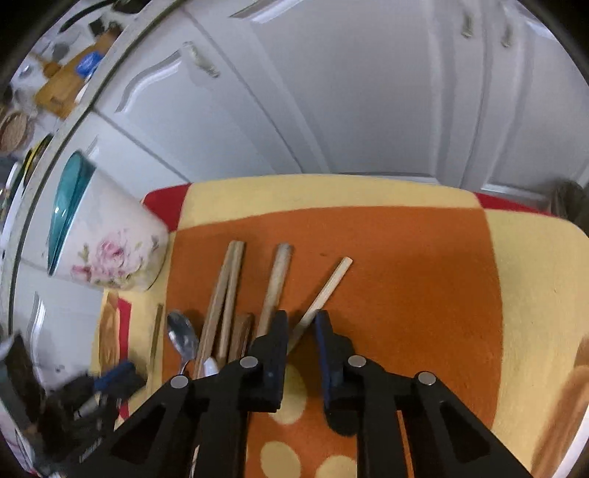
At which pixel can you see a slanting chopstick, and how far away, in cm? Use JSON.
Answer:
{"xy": [328, 286], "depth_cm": 12.7}

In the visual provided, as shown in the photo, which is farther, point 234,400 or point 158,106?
point 158,106

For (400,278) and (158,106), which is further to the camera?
(158,106)

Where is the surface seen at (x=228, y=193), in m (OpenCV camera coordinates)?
(-0.063, -0.062, 0.195)

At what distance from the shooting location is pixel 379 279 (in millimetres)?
120

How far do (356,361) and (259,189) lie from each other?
0.15m

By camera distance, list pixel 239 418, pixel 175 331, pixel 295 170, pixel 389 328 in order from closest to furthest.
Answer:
1. pixel 239 418
2. pixel 389 328
3. pixel 175 331
4. pixel 295 170

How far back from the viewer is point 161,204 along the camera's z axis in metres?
0.25

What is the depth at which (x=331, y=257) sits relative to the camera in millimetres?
136

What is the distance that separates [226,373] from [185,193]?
22.4cm

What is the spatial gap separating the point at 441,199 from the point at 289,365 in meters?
0.14

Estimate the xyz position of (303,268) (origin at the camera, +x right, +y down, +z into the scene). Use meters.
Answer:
(0.004, 0.005, 0.141)

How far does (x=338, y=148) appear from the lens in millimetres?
491

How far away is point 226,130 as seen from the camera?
0.48m

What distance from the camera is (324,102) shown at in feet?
1.19

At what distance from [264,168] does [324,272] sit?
1.910ft

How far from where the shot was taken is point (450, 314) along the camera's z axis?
98 mm

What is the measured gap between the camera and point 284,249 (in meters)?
0.14
